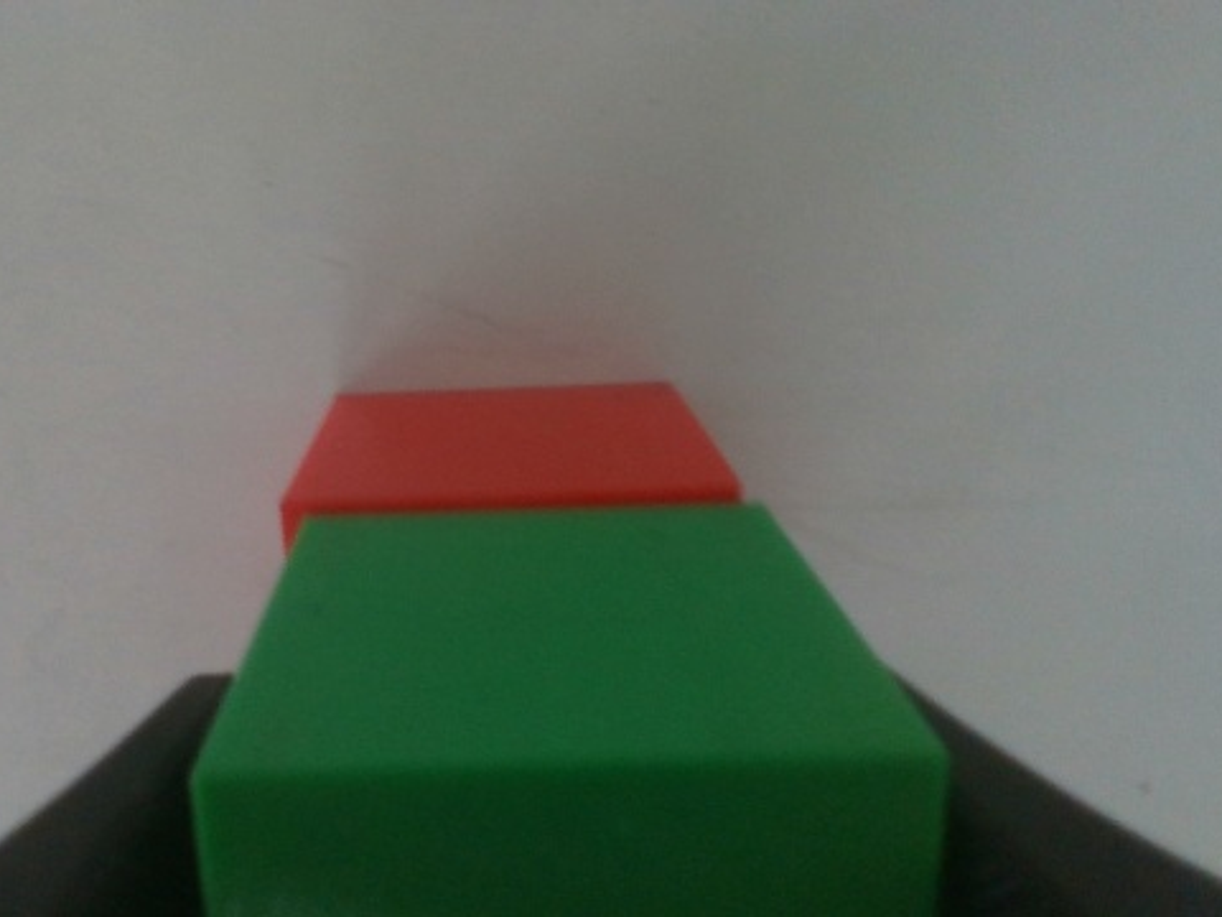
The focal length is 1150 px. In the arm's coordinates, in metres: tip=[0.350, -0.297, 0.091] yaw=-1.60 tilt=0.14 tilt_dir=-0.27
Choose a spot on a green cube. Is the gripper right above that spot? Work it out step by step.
Green cube: at (566, 717)
Spot straight below the gripper: (521, 554)
Error right in the picture ≈ 0.000 m
Error up in the picture ≈ 0.016 m, ignoring height (the point only appears below the landing spot because of the viewpoint)
Picture right, in the arm's axes = (cos(yaw), sin(yaw)) = (cos(-1.60), sin(-1.60)) = (-0.029, -1.000)
Picture up, in the arm's axes = (-sin(yaw), cos(yaw)) = (1.000, -0.029)
Move = error right * picture right + error up * picture up = 0.000 * (-0.029, -1.000) + 0.016 * (1.000, -0.029) = (0.016, 0.000) m
Target = tip + move = (0.350, -0.297) + (0.016, 0.000) = (0.366, -0.297) m
Distance to move = sqrt(0.016^2 + 0.000^2) = 0.016 m
Lined up (within 0.02 m)? 0.016 < 0.02, so yes
